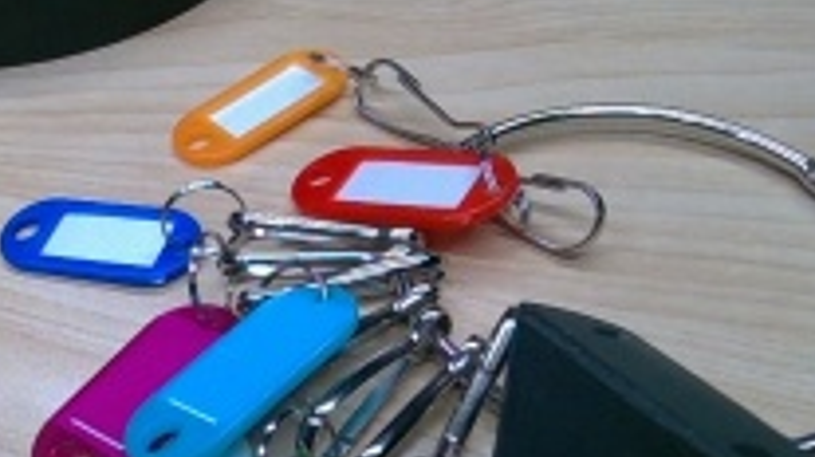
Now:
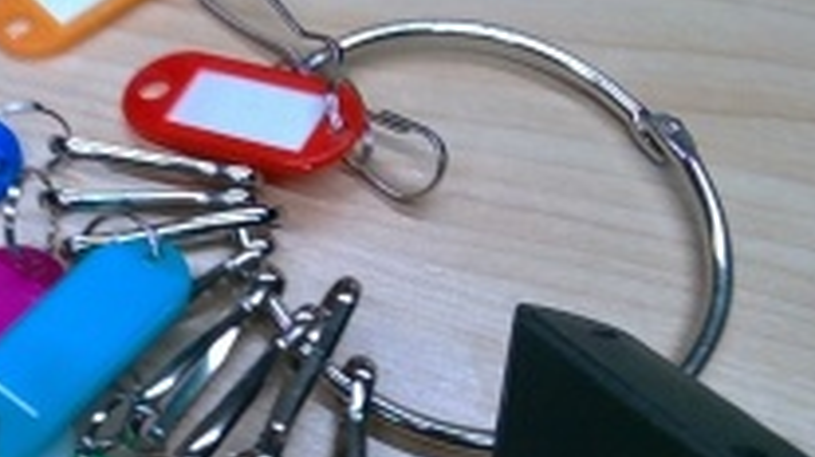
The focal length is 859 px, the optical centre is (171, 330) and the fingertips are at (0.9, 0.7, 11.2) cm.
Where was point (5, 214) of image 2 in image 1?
[189, 282]
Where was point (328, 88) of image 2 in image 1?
[481, 157]
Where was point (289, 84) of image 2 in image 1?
[444, 160]
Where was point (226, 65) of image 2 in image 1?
[385, 153]
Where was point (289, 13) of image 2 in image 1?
[442, 110]
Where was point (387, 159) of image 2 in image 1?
[546, 223]
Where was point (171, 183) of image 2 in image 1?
[339, 250]
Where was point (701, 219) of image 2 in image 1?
out of view
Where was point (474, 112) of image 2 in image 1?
[632, 179]
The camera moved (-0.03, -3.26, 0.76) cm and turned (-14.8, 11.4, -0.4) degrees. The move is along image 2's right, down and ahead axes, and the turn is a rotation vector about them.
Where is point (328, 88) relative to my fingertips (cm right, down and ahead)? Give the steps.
Same point in image 1: (481, 157)
Lens distortion: small
Without the rotation = (481, 157) rotated by (14.8, -11.4, 0.4) degrees = (318, -75)
Disparity in y = -75 - 88 = -163 px
Pixels from centre = -75 - 330 = -405 px
Depth = (focal length · move down - pixels from centre · move ahead) / disparity = (859 · (-3.26) - (-405) · 0.76) / (-163) = (-2800.34 - (-307.8)) / (-163) = -2492.54 / (-163) = 15.3 cm
Right of the camera = (x - centre x) · depth / focal length = (328 - 171) · 15.3 / 859 = 2.8 cm
Down from the camera = (y - centre y) · depth / focal length = (88 - 330) · 15.3 / 859 = -4.3 cm
From the fingertips = (right, down, depth) - fingertips = (2.8, -4.3, 15.3) - (0.9, 0.7, 11.2) = (1.9, -5.0, 4.1) cm
If I closed now, would that point be between the fingertips? no
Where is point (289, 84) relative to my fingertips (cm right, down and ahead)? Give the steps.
Same point in image 1: (444, 160)
Lens distortion: small
Without the rotation = (444, 160) rotated by (14.8, -11.4, 0.4) degrees = (281, -74)
Disparity in y = -74 - 84 = -158 px
Pixels from centre = -74 - 330 = -404 px
Depth = (focal length · move down - pixels from centre · move ahead) / disparity = (859 · (-3.26) - (-404) · 0.76) / (-158) = (-2800.34 - (-307.04)) / (-158) = -2493.3 / (-158) = 15.8 cm
Right of the camera = (x - centre x) · depth / focal length = (289 - 171) · 15.8 / 859 = 2.2 cm
Down from the camera = (y - centre y) · depth / focal length = (84 - 330) · 15.8 / 859 = -4.5 cm
From the fingertips = (right, down, depth) - fingertips = (2.2, -4.5, 15.8) - (0.9, 0.7, 11.2) = (1.3, -5.2, 4.6) cm
If I closed now, would that point be between the fingertips? no
